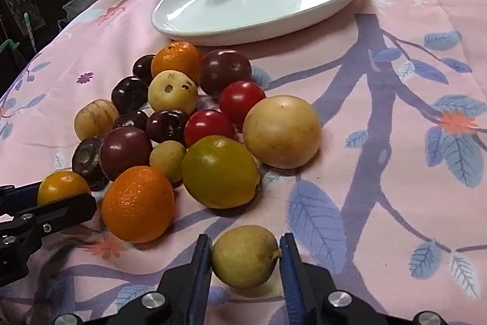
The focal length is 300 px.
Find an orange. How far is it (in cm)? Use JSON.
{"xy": [138, 204], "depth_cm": 15.2}
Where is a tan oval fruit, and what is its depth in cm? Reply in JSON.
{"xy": [282, 131], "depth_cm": 15.7}
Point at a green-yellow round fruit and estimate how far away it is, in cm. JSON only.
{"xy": [220, 173], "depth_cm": 14.9}
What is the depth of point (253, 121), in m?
0.167
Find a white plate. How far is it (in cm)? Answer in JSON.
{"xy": [266, 8], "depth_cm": 30.9}
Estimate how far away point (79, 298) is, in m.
0.129
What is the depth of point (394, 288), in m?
0.115
